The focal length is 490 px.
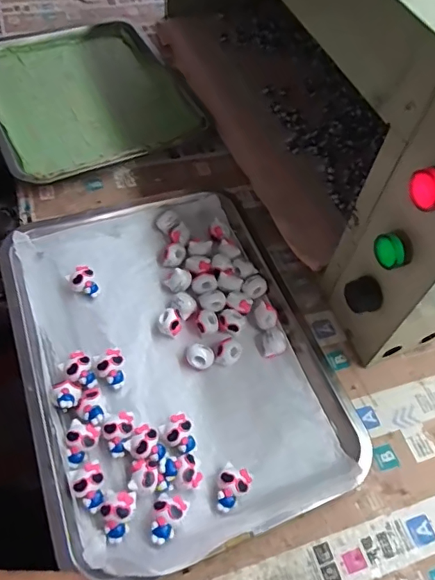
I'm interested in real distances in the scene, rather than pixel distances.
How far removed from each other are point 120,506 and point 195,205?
32.1 centimetres

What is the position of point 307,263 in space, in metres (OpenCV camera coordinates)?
(0.096, -0.029, 0.518)

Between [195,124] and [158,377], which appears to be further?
[195,124]

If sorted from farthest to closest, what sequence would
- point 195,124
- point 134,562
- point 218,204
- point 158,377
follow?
point 195,124, point 218,204, point 158,377, point 134,562

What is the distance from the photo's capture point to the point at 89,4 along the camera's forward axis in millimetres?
836

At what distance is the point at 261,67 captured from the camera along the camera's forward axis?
0.73m

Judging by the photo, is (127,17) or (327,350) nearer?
(327,350)

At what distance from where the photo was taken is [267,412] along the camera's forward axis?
0.43m

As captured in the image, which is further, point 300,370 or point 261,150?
point 261,150

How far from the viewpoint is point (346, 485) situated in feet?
1.28

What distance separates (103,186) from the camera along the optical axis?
574mm

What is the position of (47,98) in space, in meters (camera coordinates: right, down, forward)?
(-0.237, -0.266, 0.665)

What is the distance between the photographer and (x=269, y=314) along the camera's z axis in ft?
1.54

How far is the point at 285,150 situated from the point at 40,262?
0.33 metres

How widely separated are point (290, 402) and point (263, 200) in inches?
9.87

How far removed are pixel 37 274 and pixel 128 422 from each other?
0.18m

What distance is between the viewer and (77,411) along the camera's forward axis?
0.41 metres

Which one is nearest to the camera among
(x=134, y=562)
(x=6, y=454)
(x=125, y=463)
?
(x=134, y=562)

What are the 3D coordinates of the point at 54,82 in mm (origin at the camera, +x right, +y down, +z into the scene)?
(-237, -304, 696)

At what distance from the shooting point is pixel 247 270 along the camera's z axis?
0.50 metres

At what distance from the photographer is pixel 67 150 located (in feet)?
2.01

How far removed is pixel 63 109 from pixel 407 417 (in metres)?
0.57

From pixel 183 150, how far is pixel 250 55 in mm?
255
